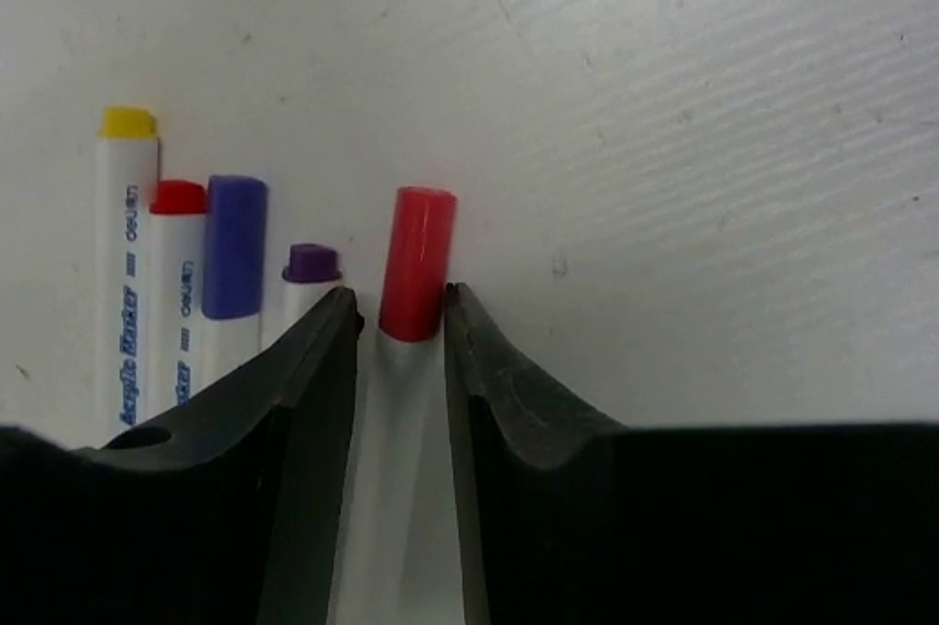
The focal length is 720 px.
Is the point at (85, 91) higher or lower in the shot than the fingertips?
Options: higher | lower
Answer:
higher
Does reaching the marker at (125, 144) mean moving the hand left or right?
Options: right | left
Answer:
left
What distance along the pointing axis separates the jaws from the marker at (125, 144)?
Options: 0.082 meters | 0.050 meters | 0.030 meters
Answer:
0.030 meters
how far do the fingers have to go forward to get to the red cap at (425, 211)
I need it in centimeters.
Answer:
1.1 centimeters.
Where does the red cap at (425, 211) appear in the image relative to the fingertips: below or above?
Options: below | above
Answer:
above
